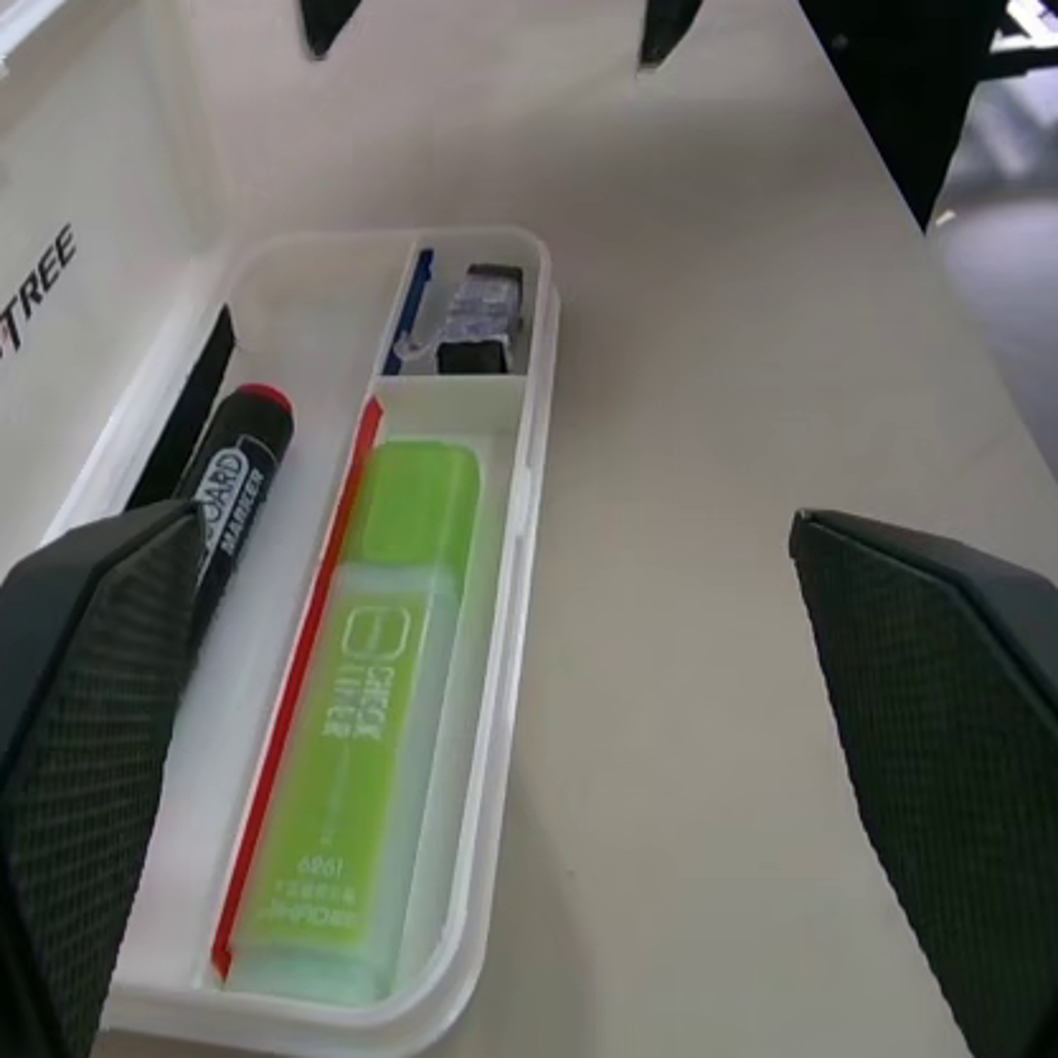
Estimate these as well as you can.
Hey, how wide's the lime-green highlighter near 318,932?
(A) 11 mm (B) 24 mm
B

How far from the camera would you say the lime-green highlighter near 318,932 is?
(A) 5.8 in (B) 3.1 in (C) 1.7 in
A

